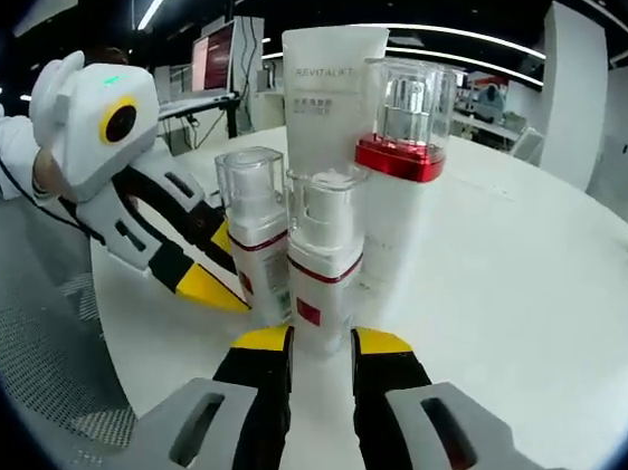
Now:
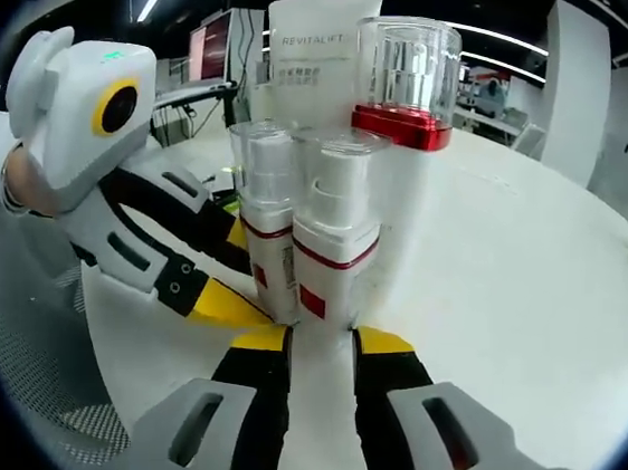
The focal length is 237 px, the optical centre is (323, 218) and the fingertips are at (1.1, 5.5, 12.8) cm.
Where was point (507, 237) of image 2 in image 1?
[505, 245]
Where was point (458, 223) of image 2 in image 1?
[457, 233]
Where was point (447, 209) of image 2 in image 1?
[447, 220]
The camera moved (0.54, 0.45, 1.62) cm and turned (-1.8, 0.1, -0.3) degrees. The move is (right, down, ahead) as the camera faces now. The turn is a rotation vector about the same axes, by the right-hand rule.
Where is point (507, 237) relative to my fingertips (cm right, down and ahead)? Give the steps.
Same point in image 1: (505, 245)
Lens distortion: too large to triangulate
Estimated depth ~ 23.4 cm
Right of the camera ~ 23.5 cm
Down from the camera ~ 2.4 cm
From the fingertips = (right, down, depth) - fingertips = (23.5, 2.4, 23.4) - (1.1, 5.5, 12.8) = (22.4, -3.1, 10.6) cm
Between the fingers? no
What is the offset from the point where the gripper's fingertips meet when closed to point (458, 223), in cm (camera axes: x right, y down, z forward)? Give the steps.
Same point in image 1: (457, 233)
Lens distortion: too large to triangulate
Estimated depth ~ 25.4 cm
Right of the camera ~ 16.4 cm
Down from the camera ~ 0.7 cm
From the fingertips = (right, down, depth) - fingertips = (16.4, 0.7, 25.4) - (1.1, 5.5, 12.8) = (15.3, -4.8, 12.6) cm
Between the fingers? no
